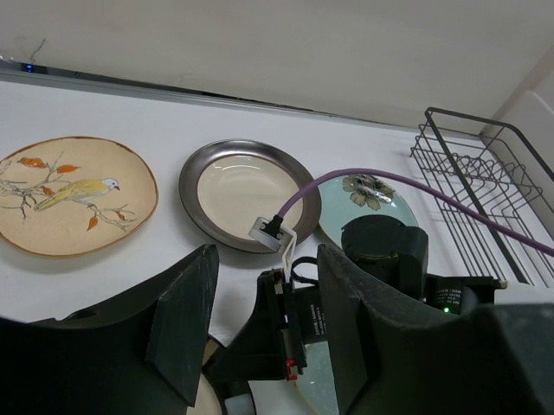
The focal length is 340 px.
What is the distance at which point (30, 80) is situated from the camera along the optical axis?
0.558m

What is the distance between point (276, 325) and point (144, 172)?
298 millimetres

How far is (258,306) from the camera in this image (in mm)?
333

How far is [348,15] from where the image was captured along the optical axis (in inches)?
24.29

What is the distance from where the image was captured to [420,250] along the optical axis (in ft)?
0.878

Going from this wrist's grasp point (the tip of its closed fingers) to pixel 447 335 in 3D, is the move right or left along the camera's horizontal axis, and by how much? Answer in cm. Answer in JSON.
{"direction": "right", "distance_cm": 2.7}

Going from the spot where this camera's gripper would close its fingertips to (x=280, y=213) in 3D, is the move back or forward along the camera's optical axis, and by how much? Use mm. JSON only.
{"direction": "forward", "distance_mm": 213}

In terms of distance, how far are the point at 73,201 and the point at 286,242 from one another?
0.293m

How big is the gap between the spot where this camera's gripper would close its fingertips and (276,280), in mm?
190

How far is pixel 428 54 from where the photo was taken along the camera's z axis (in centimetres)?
71.3

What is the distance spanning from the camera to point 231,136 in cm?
61.9

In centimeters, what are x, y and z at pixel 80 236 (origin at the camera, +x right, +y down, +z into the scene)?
(-24.3, 2.9, 41.1)

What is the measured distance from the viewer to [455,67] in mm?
750

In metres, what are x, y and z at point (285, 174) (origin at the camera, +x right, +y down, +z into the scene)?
(0.010, -0.065, 0.579)

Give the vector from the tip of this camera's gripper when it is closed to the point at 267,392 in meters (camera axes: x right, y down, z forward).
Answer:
(-0.008, 0.186, 0.229)

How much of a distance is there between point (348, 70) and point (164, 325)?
2.383 ft

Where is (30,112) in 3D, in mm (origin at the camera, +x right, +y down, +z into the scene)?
(-384, -154, 517)

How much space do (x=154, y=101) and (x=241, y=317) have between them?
0.427 metres

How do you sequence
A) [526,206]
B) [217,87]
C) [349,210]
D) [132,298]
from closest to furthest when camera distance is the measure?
[132,298] < [349,210] < [217,87] < [526,206]

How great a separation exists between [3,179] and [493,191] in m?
0.914

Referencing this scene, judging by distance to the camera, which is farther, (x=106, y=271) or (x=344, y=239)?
(x=106, y=271)

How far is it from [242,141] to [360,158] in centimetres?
25.6

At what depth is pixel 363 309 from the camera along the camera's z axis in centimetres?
7.6

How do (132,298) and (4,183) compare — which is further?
(4,183)

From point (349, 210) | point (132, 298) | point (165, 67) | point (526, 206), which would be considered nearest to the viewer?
point (132, 298)

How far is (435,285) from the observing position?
1.047 feet
